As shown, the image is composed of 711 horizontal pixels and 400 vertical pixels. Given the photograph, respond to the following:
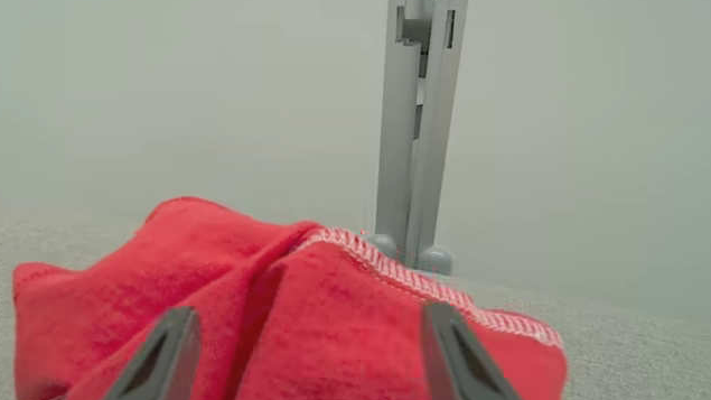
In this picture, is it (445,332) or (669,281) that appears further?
(669,281)

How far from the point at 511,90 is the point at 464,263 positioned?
20.8cm

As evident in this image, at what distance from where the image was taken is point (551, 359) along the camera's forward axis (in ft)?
0.509

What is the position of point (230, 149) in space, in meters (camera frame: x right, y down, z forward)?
(-0.167, -0.067, 0.742)

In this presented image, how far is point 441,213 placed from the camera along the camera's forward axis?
679mm

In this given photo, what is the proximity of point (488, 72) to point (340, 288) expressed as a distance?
0.515 m

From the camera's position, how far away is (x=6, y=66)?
799mm

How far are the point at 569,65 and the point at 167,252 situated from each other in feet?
1.722

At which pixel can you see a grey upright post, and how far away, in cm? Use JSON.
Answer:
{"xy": [418, 100], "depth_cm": 65.2}

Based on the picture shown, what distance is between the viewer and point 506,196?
0.651m

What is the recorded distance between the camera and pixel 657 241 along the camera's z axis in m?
0.623

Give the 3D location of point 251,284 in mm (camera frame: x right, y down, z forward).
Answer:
(-26, 21, 139)

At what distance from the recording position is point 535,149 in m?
0.624

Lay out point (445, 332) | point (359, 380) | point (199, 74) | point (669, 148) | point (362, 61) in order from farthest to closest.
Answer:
1. point (199, 74)
2. point (362, 61)
3. point (669, 148)
4. point (359, 380)
5. point (445, 332)

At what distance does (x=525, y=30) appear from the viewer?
0.588 meters

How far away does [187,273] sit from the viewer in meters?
0.147

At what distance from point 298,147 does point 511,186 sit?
258mm

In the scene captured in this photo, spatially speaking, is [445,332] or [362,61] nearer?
[445,332]
